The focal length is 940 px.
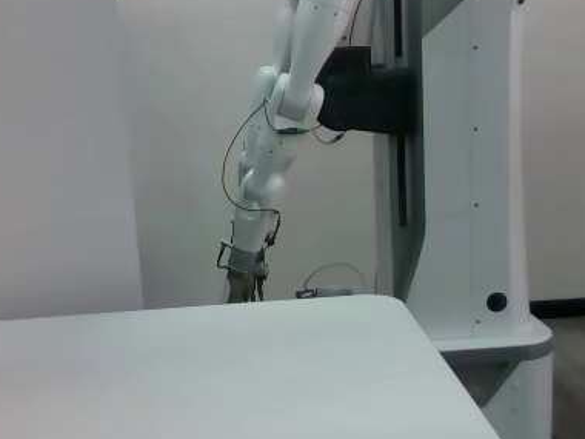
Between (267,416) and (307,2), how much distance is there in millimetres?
1422

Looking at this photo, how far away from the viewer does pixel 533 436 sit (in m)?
2.101

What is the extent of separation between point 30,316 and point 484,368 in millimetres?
1484

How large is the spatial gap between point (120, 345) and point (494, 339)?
1.524m

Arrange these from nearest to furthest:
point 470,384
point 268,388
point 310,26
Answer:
point 268,388
point 310,26
point 470,384

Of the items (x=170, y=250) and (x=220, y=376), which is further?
(x=170, y=250)

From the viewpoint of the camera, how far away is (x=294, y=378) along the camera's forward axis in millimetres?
573

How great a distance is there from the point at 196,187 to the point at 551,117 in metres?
1.096

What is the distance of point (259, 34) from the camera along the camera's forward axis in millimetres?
2577

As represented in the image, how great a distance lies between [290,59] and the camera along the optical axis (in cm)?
203.8

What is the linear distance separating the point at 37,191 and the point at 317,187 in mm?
1881

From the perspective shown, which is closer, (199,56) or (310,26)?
(310,26)

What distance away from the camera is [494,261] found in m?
2.035

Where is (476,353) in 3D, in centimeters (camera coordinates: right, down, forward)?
(38.5, 28.3, 202.3)

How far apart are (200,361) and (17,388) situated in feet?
0.386

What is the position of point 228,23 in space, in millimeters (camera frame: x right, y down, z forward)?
(-175, -535, 2563)

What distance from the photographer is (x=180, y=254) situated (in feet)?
8.838

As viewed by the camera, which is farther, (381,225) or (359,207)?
(359,207)

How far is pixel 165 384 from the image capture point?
57.3 cm

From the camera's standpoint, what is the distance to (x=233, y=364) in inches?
23.65

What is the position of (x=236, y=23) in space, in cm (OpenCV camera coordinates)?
(-15.4, -53.5, 256.5)

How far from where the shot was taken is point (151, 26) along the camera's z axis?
2547 millimetres

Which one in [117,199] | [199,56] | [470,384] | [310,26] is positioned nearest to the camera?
[117,199]
